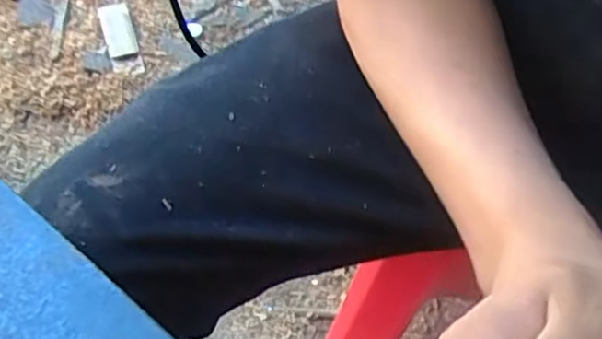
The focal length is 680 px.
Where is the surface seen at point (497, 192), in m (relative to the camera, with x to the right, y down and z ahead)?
(0.084, 0.010, 0.292)

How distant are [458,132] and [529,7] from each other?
0.111 m

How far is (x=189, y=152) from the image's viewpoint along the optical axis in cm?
38.3

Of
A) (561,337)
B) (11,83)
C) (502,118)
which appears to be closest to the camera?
(561,337)

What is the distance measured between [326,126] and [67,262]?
274mm

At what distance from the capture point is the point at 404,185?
16.40 inches

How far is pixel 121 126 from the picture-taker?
401 mm

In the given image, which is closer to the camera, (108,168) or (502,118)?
(502,118)

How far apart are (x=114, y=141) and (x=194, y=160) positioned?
0.164 ft

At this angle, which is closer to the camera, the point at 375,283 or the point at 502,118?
the point at 502,118

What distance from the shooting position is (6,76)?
1375mm

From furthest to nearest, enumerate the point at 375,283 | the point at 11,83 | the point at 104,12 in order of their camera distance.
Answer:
the point at 104,12
the point at 11,83
the point at 375,283

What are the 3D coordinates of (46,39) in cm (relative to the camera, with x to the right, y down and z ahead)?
(-54.8, -28.1, 145.6)

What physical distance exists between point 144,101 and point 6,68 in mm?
1128

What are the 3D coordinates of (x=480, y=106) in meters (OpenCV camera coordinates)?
(0.085, -0.030, 0.323)

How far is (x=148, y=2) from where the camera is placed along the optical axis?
1530 mm

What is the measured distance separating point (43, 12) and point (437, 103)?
138.6 centimetres

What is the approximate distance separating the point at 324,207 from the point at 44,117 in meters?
1.006

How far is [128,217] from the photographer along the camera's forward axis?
0.360m

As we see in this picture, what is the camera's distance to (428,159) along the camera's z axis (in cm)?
33.5

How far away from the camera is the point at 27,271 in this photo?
0.442 ft

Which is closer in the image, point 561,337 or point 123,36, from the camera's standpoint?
point 561,337

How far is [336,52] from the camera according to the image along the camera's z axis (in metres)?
0.423
